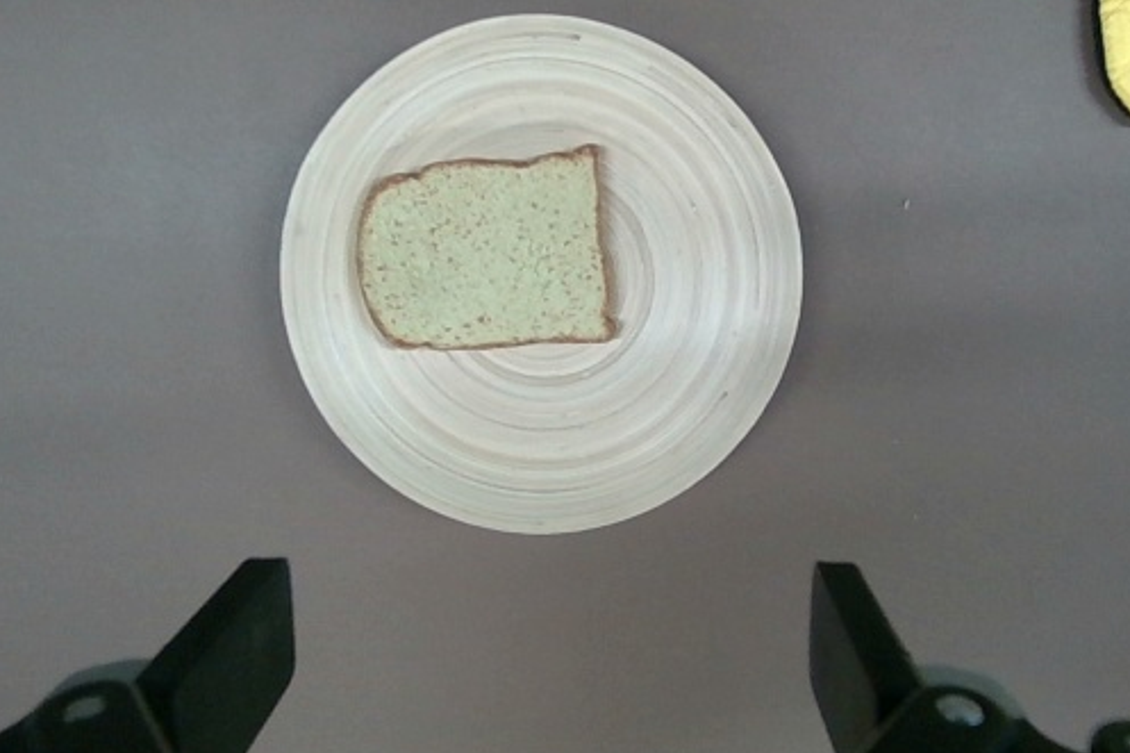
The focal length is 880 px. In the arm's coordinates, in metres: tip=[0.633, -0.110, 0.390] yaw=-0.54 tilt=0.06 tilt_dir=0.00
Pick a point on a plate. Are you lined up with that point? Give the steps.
Plate: at (715, 317)
Where the gripper would land: (563, 346)
Offset right in the picture ≈ 0.092 m
Offset up in the picture ≈ 0.018 m
Picture right, in the arm's axes = (cos(yaw), sin(yaw)) = (cos(-0.54), sin(-0.54)) = (0.858, -0.514)
Picture up, in the arm's axes = (-sin(yaw), cos(yaw)) = (0.514, 0.858)
Move = offset right × picture right + offset up × picture up = 0.092 × (0.858, -0.514) + 0.018 × (0.514, 0.858) = (0.088, -0.032) m
Target = tip + move = (0.633, -0.110) + (0.088, -0.032) = (0.721, -0.142) m
Length of the move = √(0.088² + (-0.032)²) = 0.094 m
Lined up (within 0.02 m)? 0.094 ≥ 0.02, so no
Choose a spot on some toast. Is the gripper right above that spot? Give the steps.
Toast: at (489, 251)
Where the gripper would land: (563, 346)
Offset right in the picture ≈ -0.041 m
Offset up in the picture ≈ 0.061 m
Picture right, in the arm's axes = (cos(yaw), sin(yaw)) = (cos(-0.54), sin(-0.54)) = (0.858, -0.514)
Picture up, in the arm's axes = (-sin(yaw), cos(yaw)) = (0.514, 0.858)
Move = offset right × picture right + offset up × picture up = -0.041 × (0.858, -0.514) + 0.061 × (0.514, 0.858) = (-0.004, 0.073) m
Target = tip + move = (0.633, -0.110) + (-0.004, 0.073) = (0.629, -0.037) m
Length of the move = √((-0.004)² + 0.073²) = 0.073 m
Lined up (within 0.02 m)? 0.073 ≥ 0.02, so no
